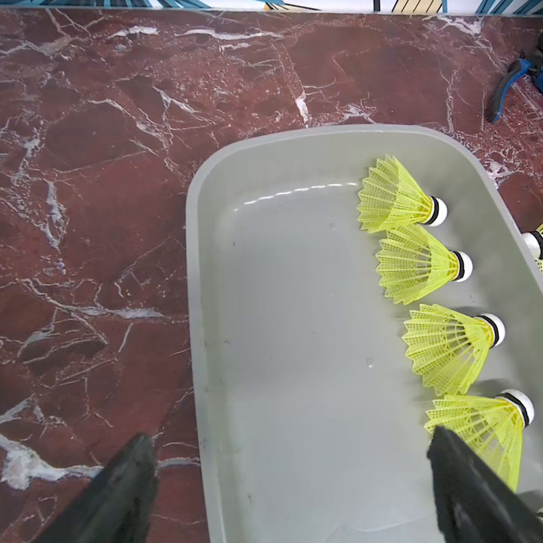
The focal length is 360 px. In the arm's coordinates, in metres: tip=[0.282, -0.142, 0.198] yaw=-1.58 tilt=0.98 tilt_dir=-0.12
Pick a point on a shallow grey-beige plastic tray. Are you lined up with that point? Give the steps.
Shallow grey-beige plastic tray: at (313, 399)
Going straight down, the gripper lands at: (250, 450)
Offset right in the image ≈ 0.046 m
Offset up in the image ≈ 0.031 m
Image right, in the arm's axes = (cos(yaw), sin(yaw)) = (cos(-1.58), sin(-1.58)) = (-0.009, -1.000)
Image up, in the arm's axes = (-sin(yaw), cos(yaw)) = (1.000, -0.009)
Move = offset right × image right + offset up × image up = 0.046 × (-0.009, -1.000) + 0.031 × (1.000, -0.009) = (0.031, -0.046) m
New position = tip + move = (0.282, -0.142) + (0.031, -0.046) = (0.313, -0.188) m
Distance to move = √(0.031² + (-0.046)²) = 0.055 m
Lined up (within 0.02 m)? 0.055 ≥ 0.02, so no
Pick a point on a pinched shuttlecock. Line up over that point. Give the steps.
Pinched shuttlecock: at (396, 204)
Going straight down, the gripper lands at: (250, 450)
Offset right in the image ≈ 0.108 m
Offset up in the image ≈ 0.170 m
Image right, in the arm's axes = (cos(yaw), sin(yaw)) = (cos(-1.58), sin(-1.58)) = (-0.009, -1.000)
Image up, in the arm's axes = (-sin(yaw), cos(yaw)) = (1.000, -0.009)
Move = offset right × image right + offset up × image up = 0.108 × (-0.009, -1.000) + 0.170 × (1.000, -0.009) = (0.169, -0.110) m
New position = tip + move = (0.282, -0.142) + (0.169, -0.110) = (0.451, -0.252) m
Distance to move = √(0.169² + (-0.110)²) = 0.202 m
Lined up to begin with (within 0.02 m)? 0.202 ≥ 0.02, so no
